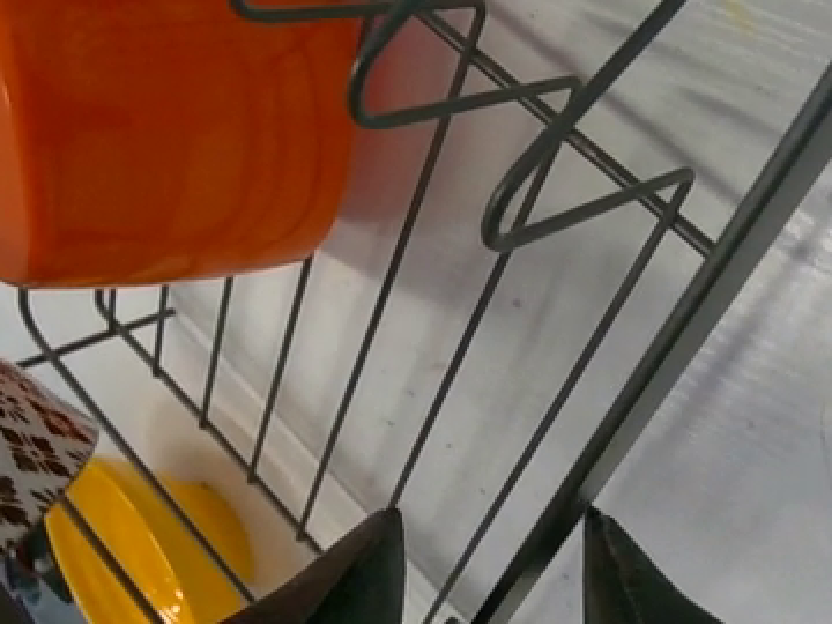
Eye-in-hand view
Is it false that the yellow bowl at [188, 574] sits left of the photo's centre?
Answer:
no
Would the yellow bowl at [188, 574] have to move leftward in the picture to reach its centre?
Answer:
no
